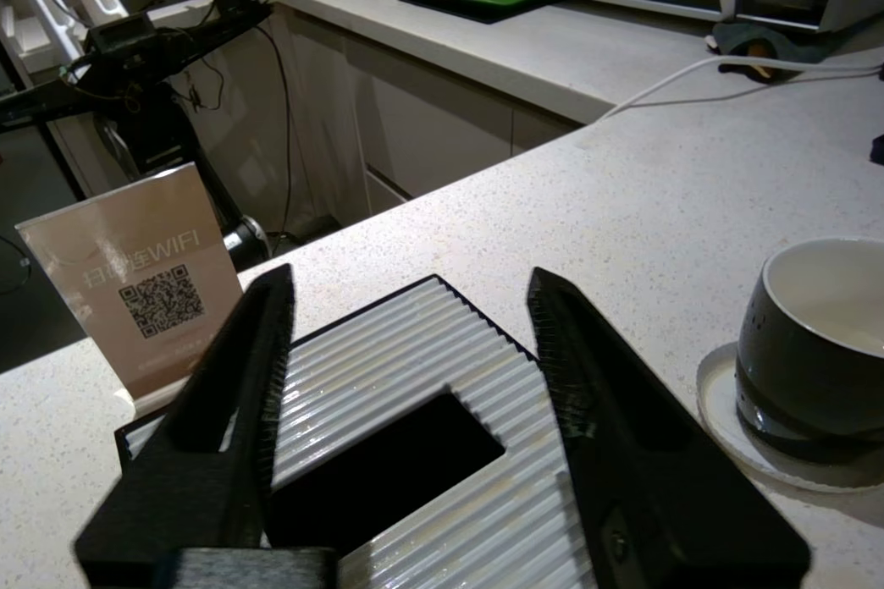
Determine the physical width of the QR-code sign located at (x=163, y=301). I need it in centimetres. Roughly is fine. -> 4
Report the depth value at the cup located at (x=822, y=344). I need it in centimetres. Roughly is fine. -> 24
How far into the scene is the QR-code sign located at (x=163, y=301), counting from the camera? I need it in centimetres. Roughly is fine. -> 36
